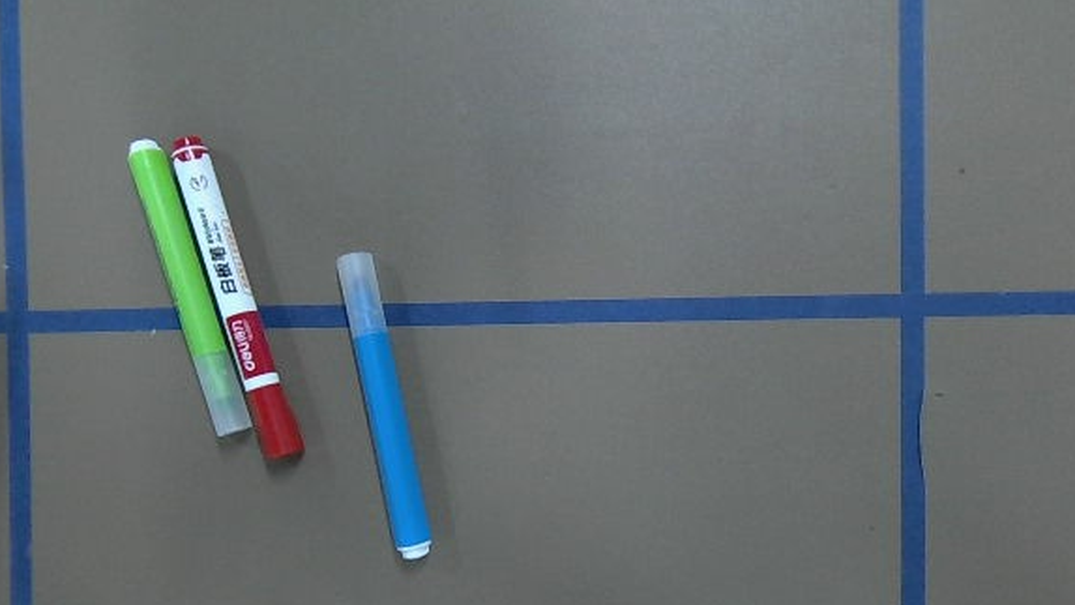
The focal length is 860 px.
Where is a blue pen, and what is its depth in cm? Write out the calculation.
Location: (358, 281)
Edge pixels: (353, 253), (416, 559)
Size in the image = sqrt((416 - 353)^2 + (559 - 253)^2) = 312 px
Actual size ≈ 13.4 cm
Distance from the camera = focal length * actual size / size in the image = 860 * 13.4 / 312 = 36.9 cm
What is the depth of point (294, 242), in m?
0.38
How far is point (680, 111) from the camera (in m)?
0.37
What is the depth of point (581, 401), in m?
0.38
